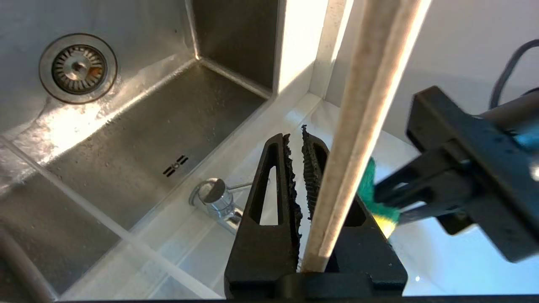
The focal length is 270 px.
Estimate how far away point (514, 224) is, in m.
0.14
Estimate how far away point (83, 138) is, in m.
0.48
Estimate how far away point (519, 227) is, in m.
0.14
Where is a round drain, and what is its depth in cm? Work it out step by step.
Pixel: (77, 63)
Edge pixels: (78, 34), (78, 103)
Size in the image = 103 - 34 = 69 px
Physical size ≈ 11.1 cm
Distance = focal length * physical size / size in the image = 270 * 11.1 / 69 = 43.4 cm
